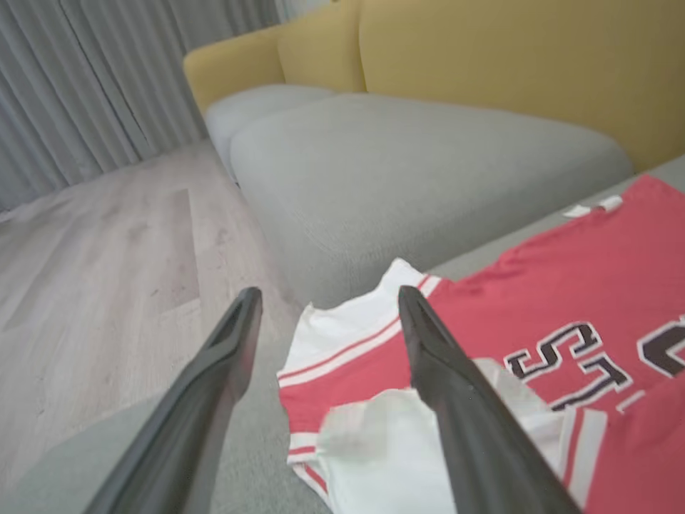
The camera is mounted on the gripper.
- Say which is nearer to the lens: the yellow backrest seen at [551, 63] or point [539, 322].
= point [539, 322]
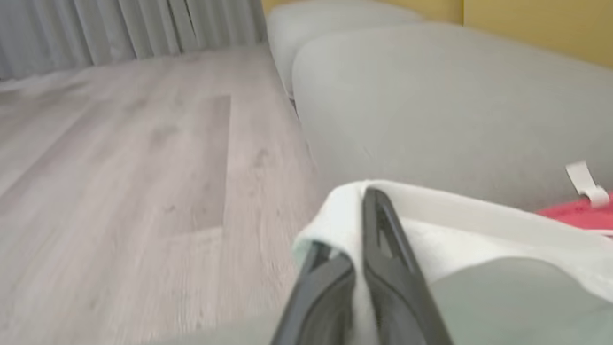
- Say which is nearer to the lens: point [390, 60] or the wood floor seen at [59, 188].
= point [390, 60]
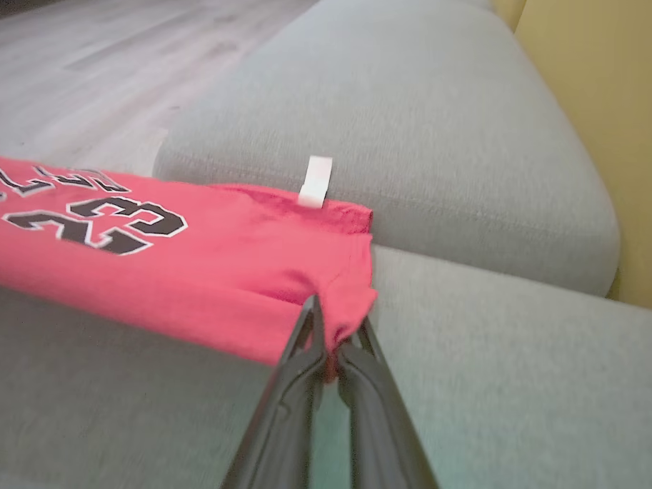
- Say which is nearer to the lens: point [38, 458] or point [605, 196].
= point [38, 458]
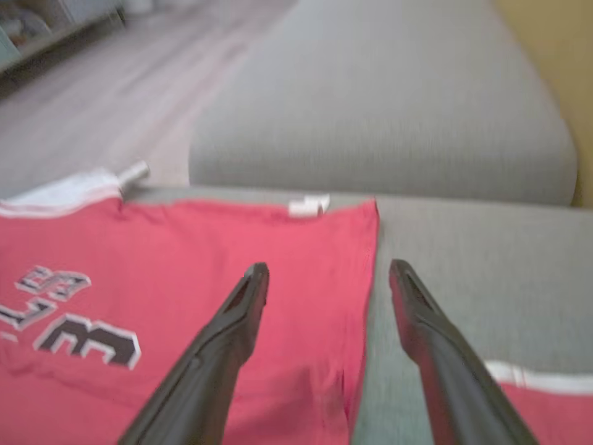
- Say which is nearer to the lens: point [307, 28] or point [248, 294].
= point [248, 294]
